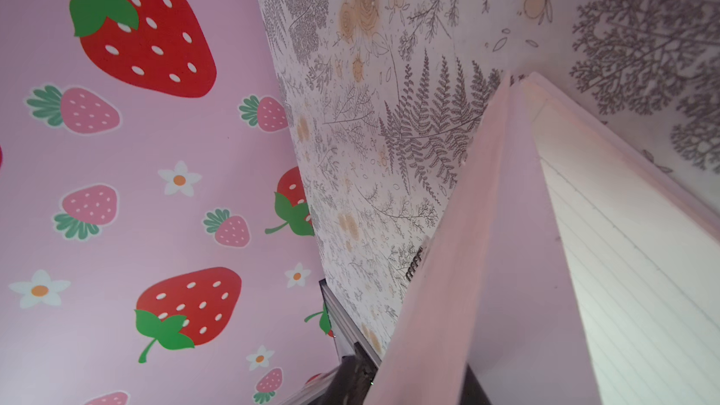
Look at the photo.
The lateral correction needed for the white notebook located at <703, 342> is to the right.
